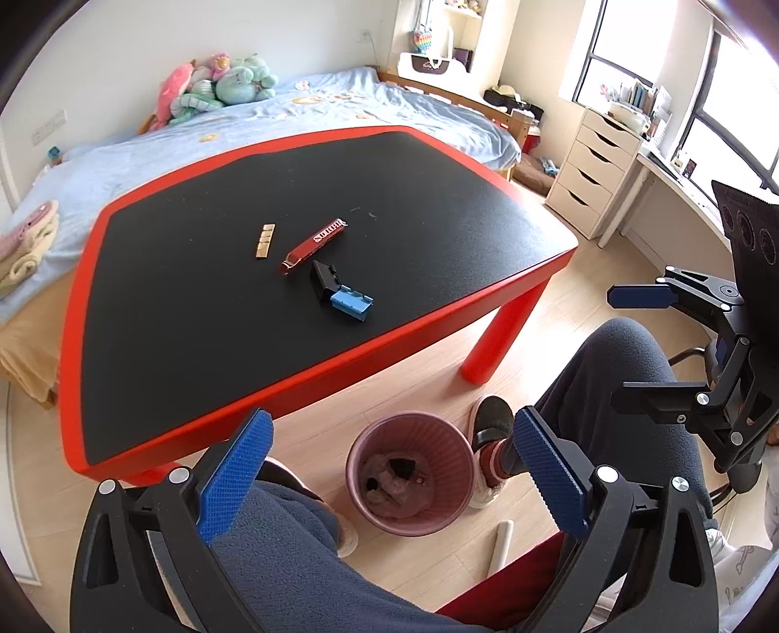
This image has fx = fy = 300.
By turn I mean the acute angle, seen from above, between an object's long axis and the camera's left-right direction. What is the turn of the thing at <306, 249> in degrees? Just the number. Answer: 56
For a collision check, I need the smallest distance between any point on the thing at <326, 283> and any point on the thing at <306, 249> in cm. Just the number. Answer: 1.4
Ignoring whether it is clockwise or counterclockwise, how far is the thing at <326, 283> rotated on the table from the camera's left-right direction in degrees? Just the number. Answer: 49
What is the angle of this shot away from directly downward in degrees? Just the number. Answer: 38
